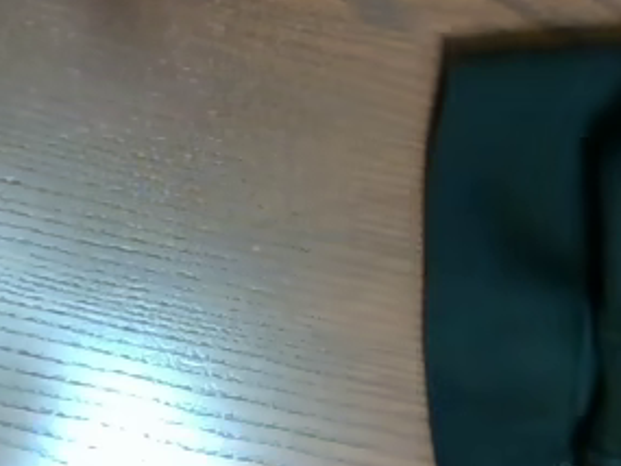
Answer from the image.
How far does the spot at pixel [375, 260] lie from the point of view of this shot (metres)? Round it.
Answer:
Somewhere near 0.26 metres.
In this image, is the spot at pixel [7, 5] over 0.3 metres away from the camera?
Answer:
no
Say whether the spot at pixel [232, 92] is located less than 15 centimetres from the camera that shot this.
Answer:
no
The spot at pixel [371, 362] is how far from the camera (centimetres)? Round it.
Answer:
Roughly 27 centimetres from the viewpoint.
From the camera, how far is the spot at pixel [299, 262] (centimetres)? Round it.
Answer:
Roughly 26 centimetres.
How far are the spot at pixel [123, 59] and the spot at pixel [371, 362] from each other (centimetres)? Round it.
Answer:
About 14 centimetres, straight-line.
